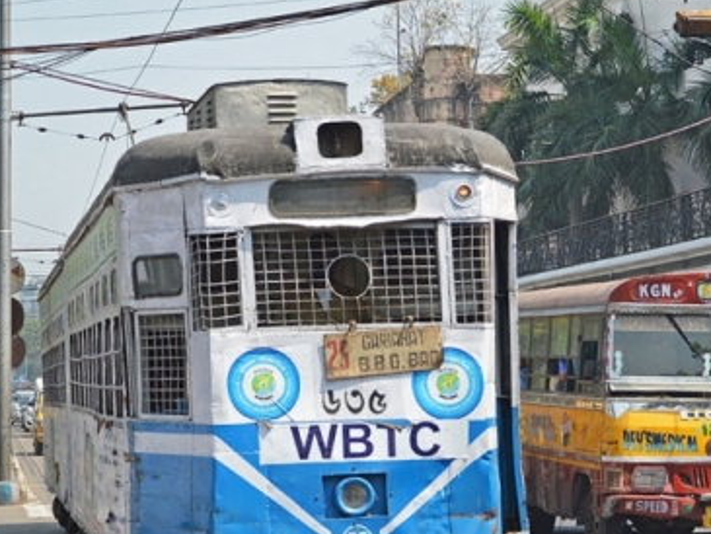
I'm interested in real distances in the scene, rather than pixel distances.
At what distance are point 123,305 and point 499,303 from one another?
7.31 ft

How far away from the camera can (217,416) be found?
1072cm

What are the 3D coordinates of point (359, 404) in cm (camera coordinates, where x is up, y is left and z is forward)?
(-77, -2, 1090)

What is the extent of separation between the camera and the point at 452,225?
11202 millimetres

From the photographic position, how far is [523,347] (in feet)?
72.9

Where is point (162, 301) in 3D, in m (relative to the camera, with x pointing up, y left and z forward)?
(-0.20, 1.10, 11.18)

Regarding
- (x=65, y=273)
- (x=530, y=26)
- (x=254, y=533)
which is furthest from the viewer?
(x=530, y=26)

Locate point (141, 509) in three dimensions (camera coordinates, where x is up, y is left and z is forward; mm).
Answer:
(-1411, 1243, 11343)

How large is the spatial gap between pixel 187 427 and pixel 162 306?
73 centimetres

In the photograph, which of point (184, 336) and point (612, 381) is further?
point (612, 381)

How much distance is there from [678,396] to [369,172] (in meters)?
8.54

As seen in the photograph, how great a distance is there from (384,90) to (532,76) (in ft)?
89.5

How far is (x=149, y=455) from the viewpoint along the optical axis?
1133cm

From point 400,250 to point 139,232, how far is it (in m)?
1.51

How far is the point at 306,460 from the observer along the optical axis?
35.4 feet

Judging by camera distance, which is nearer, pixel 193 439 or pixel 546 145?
pixel 193 439

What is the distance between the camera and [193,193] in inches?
432

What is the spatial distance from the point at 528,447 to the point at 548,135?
25.1 m

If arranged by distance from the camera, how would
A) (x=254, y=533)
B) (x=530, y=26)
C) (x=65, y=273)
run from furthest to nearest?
(x=530, y=26)
(x=65, y=273)
(x=254, y=533)

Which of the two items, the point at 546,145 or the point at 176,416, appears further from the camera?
the point at 546,145

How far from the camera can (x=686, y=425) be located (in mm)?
18639

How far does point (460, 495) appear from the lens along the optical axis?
11.0 metres

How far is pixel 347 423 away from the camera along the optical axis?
10.9 metres
